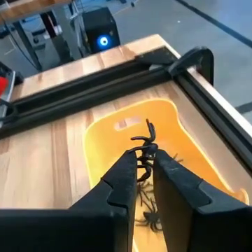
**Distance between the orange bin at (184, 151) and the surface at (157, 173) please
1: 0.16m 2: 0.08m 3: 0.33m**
1

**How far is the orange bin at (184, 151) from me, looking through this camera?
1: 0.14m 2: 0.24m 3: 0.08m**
2

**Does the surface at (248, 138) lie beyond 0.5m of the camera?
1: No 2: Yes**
1

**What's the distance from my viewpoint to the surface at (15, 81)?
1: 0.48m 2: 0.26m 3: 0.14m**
1

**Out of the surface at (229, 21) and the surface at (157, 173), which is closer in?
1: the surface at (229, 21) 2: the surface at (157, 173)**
2

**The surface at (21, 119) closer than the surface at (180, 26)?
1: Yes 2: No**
1

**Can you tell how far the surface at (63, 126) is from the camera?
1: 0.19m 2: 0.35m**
2

